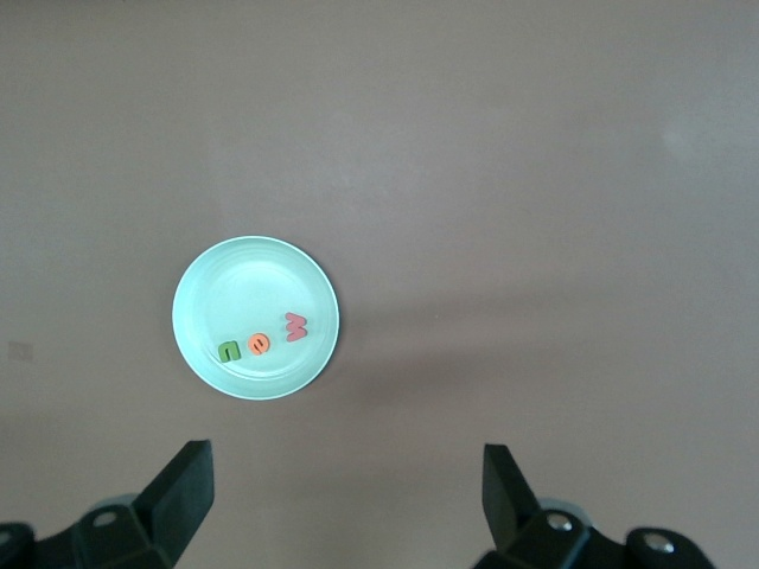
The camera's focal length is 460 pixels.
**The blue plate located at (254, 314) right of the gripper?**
no

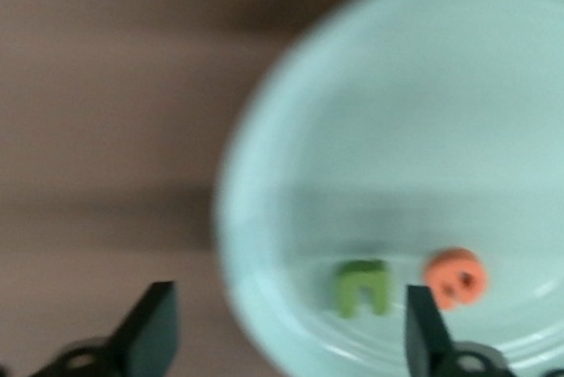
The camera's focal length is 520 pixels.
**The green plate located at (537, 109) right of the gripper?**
yes

